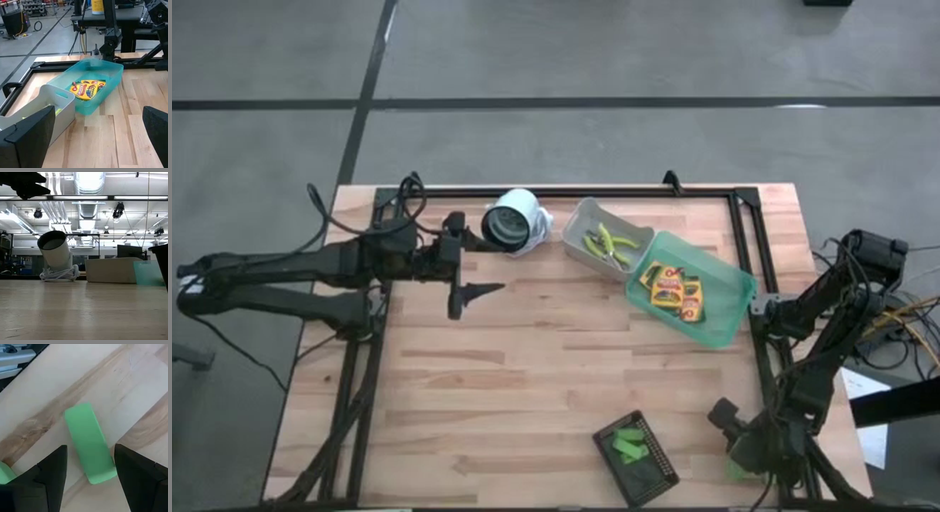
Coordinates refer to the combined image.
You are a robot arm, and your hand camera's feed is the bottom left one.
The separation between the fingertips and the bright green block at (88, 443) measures 1.3 cm.
